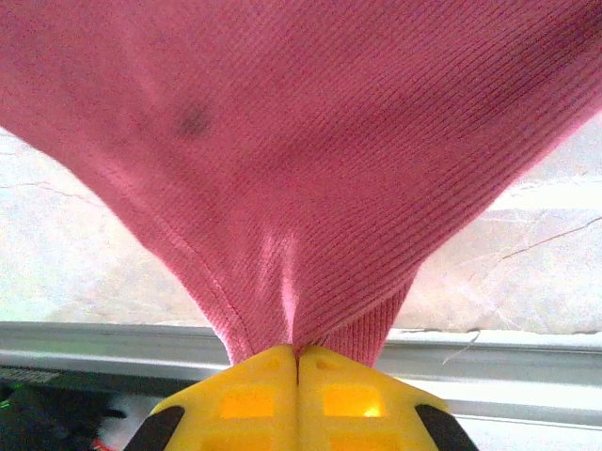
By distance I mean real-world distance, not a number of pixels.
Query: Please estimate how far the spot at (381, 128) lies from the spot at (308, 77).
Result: 1 inch
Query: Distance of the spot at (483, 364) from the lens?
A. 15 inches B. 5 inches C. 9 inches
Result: B. 5 inches
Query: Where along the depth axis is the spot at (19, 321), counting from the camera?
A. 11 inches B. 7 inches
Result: B. 7 inches
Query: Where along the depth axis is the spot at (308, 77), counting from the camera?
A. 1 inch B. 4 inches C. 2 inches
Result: B. 4 inches
